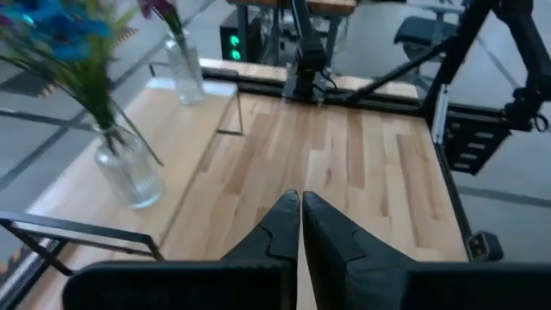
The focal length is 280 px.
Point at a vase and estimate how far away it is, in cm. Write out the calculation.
Pixel: (121, 156)
Edges: (107, 178), (148, 156)
Apparent span = √((148 − 107)² + (178 − 156)²) = 47 px
Actual span ≈ 5.5 cm
Distance from the camera = focal length × actual span ÷ apparent span = 280 × 5.5 ÷ 47 = 32.8 cm
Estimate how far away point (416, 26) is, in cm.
225.5
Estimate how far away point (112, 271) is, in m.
0.034
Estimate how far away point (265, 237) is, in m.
0.069
